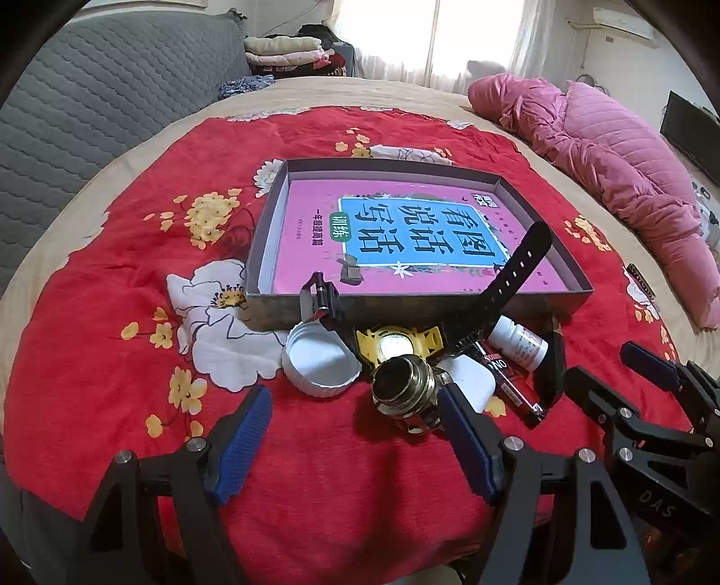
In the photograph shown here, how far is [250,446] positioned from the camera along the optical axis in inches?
3.47

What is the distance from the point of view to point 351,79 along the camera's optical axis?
1.171 meters

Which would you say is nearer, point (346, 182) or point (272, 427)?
point (272, 427)

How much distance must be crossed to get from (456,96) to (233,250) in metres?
1.657

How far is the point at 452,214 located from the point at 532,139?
763mm

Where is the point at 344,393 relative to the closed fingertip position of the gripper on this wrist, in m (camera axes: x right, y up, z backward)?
(-0.007, -0.015, -0.037)

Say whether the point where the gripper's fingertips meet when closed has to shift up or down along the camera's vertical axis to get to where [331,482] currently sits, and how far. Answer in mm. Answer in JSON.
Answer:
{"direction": "down", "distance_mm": 58}

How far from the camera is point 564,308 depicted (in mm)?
209

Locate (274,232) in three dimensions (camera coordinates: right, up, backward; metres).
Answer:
(-0.077, 0.077, -0.243)

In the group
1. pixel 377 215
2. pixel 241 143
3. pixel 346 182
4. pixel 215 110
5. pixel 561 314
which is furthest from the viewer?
pixel 215 110

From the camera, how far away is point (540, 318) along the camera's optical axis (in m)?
0.217

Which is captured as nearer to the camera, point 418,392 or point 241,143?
point 418,392

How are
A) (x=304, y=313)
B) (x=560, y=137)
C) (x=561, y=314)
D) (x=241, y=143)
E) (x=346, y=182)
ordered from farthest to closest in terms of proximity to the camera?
(x=560, y=137)
(x=241, y=143)
(x=346, y=182)
(x=561, y=314)
(x=304, y=313)

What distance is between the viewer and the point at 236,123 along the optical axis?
489 millimetres

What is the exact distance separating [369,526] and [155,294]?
236mm

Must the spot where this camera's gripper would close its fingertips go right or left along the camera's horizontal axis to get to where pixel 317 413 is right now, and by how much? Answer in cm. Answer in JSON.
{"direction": "left", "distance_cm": 2.3}

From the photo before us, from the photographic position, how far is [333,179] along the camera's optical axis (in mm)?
322

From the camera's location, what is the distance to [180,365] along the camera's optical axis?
159 millimetres

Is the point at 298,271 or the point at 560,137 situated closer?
the point at 298,271

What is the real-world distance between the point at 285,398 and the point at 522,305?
7.57 inches

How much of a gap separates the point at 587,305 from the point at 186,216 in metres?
0.462

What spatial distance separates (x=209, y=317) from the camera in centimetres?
16.5

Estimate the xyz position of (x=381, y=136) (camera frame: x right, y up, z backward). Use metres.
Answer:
(0.045, 0.327, -0.428)

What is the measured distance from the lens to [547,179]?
495 mm

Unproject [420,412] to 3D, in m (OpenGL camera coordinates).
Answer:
(0.034, -0.051, -0.136)

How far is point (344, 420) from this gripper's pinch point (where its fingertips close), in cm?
3.9

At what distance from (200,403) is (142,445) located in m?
0.064
